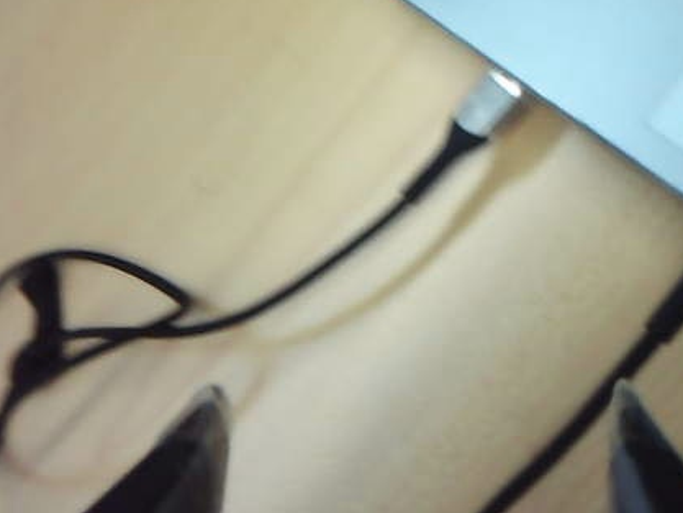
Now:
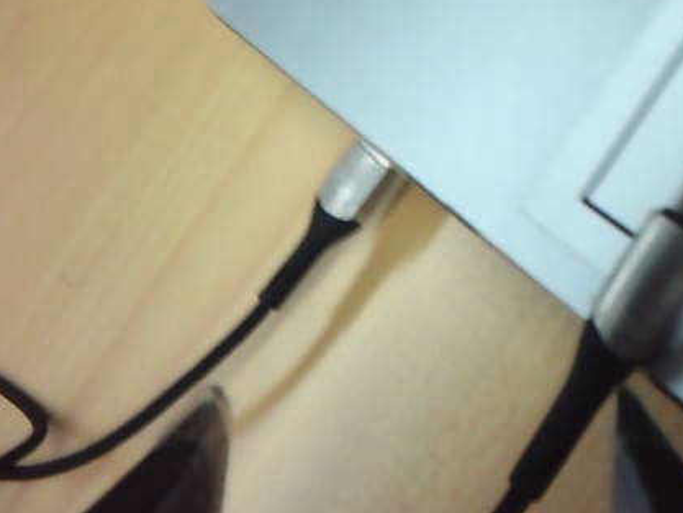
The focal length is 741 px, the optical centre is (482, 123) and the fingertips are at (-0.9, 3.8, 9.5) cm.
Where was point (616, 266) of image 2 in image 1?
out of view
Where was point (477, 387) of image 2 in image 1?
[586, 268]
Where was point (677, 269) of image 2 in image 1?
out of view
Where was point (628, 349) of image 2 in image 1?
out of view
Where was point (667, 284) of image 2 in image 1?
out of view
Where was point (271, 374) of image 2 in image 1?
[401, 260]
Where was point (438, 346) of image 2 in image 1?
[552, 237]
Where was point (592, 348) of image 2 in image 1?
out of view
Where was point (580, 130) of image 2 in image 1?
out of view
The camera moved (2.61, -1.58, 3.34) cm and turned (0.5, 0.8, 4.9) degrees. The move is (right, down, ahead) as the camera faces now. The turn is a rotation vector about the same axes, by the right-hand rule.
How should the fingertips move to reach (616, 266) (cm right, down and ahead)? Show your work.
Same point in image 1: out of view, so can't triangulate
Estimated depth ≈ 10.3 cm
Right of the camera = (x - centre x) × depth / focal length = (616 - 482) × 10.3 / 741 = 1.9 cm
Down from the camera = (y - centre y) × depth / focal length = (266 - 123) × 10.3 / 741 = 2.0 cm
From the fingertips = (right, down, depth) - fingertips = (1.9, 2.0, 10.3) - (-0.9, 3.8, 9.5) = (2.8, -1.8, 0.8) cm
Between the fingers? no
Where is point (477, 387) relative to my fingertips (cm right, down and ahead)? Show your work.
Same point in image 1: (586, 268)
Lens distortion: small
With the camera's turn undone = (586, 268) rotated by (-0.5, -0.8, -4.9) degrees = (588, 265)
Disparity in y = 265 - 387 = -122 px
Pixels from centre = 265 - 123 = 142 px
Depth = (focal length × move down - pixels from centre × move ahead) / disparity = (741 × (-1.58) - 142 × 3.34) / (-122) = (-1170.78 - 474.28) / (-122) = -1645.06 / (-122) = 13.5 cm
Right of the camera = (x - centre x) × depth / focal length = (477 - 482) × 13.5 / 741 = -0.1 cm
Down from the camera = (y - centre y) × depth / focal length = (387 - 123) × 13.5 / 741 = 4.8 cm
From the fingertips = (right, down, depth) - fingertips = (-0.1, 4.8, 13.5) - (-0.9, 3.8, 9.5) = (0.8, 1.0, 4.0) cm
Between the fingers? no
